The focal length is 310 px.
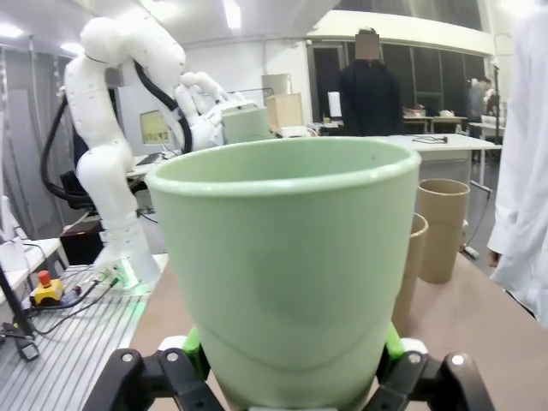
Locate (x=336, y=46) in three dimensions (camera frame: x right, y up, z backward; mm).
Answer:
(1189, 3204, -5321)

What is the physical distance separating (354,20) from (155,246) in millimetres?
5429

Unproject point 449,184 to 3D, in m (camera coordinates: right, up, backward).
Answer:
(0.294, 0.048, -0.464)

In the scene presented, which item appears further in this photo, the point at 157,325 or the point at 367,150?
the point at 157,325

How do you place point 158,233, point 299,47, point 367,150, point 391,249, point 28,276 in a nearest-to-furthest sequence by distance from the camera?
point 391,249, point 367,150, point 28,276, point 158,233, point 299,47

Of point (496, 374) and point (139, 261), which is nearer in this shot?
point (496, 374)

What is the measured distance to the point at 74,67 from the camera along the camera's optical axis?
562mm

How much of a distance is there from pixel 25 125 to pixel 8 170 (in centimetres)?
71.4

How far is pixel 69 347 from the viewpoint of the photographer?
567 mm

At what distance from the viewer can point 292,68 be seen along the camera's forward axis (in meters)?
5.515

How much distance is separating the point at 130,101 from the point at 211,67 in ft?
6.898

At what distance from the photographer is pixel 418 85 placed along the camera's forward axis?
5.634 metres

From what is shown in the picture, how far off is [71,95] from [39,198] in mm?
3652

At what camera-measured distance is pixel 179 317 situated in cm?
46.5

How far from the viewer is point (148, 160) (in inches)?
108.28

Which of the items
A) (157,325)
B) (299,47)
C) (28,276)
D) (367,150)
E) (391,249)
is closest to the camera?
(391,249)

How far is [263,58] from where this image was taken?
538.5 cm

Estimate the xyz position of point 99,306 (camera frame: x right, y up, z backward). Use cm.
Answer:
(-47.5, -25.6, -72.5)

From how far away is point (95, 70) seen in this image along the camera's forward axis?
0.584 m

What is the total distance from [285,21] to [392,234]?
219.25 inches

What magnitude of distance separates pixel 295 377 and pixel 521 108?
780mm

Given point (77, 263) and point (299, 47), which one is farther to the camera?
point (299, 47)

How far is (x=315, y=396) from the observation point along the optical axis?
0.083 m
